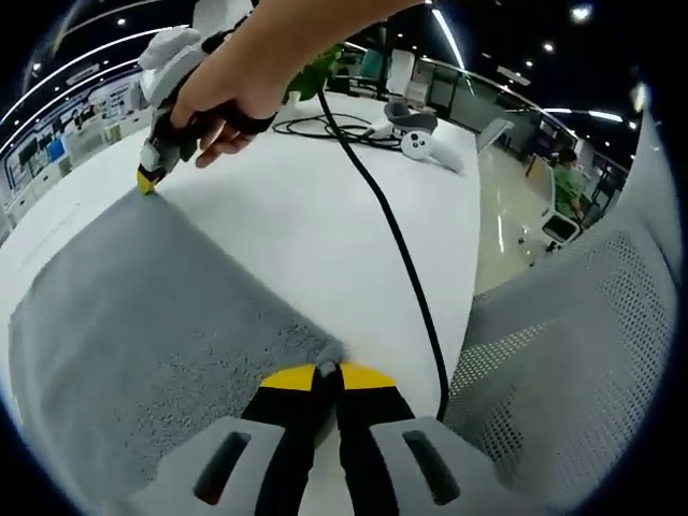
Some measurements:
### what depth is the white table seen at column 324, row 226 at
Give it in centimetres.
~21.8 centimetres

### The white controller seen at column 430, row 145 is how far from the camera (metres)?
~0.378 metres

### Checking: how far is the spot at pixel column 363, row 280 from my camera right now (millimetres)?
~178 millimetres

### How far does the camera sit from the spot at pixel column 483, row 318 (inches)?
~6.3 inches

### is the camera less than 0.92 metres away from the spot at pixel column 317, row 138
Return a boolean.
true

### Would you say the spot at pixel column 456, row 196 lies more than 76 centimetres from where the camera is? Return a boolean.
false

